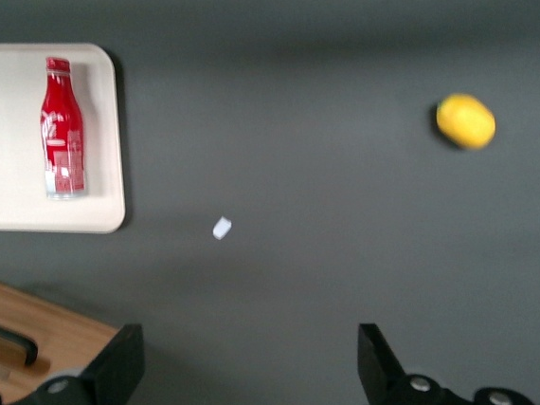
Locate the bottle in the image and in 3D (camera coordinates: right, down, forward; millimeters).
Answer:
(63, 139), at (-288, -87, 505)

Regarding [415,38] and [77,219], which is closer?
[415,38]

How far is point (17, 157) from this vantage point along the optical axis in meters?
0.545

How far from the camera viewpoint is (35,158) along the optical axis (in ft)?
1.785

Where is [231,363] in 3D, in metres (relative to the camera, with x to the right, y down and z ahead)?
(-0.062, 0.262, 0.590)

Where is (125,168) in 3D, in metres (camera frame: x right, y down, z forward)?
(-0.215, -0.051, 0.541)

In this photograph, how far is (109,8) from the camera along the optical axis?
50.3 cm

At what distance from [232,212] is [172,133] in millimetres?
145

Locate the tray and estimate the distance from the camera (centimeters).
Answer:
[1, 130], 53.9 centimeters

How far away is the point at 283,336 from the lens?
0.577 m

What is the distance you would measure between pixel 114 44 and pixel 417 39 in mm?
419

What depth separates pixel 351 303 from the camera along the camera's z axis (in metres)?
0.563

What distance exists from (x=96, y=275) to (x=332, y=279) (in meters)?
0.369

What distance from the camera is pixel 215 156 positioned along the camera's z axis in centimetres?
53.2

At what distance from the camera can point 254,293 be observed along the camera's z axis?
566 mm

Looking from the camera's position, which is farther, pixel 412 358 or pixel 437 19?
pixel 412 358

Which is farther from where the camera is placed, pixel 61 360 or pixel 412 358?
pixel 412 358

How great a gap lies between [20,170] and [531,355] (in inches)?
33.10

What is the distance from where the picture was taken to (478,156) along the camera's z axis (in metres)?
0.515
